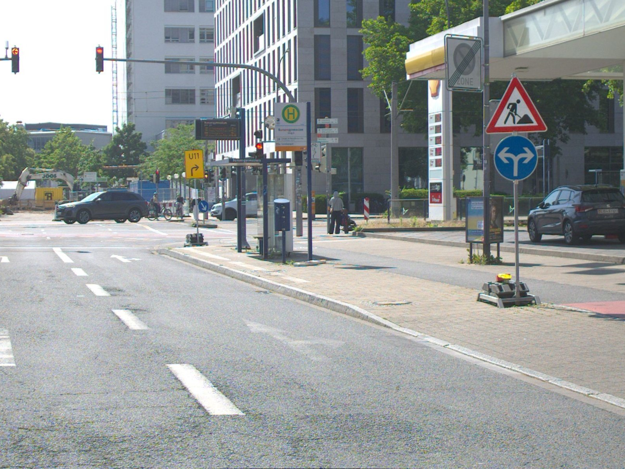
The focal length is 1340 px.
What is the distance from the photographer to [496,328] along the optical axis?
1579cm

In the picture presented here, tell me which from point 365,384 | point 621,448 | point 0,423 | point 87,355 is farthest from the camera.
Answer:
point 87,355

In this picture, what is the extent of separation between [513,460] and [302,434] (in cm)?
156

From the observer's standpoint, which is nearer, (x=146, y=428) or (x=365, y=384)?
(x=146, y=428)

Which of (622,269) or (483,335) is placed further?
(622,269)

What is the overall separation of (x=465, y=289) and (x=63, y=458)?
533 inches

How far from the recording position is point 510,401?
1053 cm

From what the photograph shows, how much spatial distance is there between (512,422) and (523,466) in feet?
5.33

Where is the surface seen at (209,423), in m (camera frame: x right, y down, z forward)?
(-0.71, 1.31, 9.30)

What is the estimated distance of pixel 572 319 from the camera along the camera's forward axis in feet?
53.1

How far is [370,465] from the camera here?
7942 millimetres

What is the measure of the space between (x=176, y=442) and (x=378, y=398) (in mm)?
2449

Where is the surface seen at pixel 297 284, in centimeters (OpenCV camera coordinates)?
(-27, 86, 2306)

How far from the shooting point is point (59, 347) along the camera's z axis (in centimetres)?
1394

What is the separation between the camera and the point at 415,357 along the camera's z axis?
44.2 feet

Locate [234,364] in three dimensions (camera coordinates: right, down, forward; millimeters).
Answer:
(-751, 1232, 12805)

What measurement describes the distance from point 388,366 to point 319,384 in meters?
1.56

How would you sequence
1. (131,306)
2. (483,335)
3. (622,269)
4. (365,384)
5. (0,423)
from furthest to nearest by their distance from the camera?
(622,269) → (131,306) → (483,335) → (365,384) → (0,423)

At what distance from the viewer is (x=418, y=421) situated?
31.4 ft

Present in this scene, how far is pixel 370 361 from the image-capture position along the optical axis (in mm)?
13181

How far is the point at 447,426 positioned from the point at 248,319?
8560 millimetres

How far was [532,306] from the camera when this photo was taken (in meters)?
17.7

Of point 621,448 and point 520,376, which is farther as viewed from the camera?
point 520,376
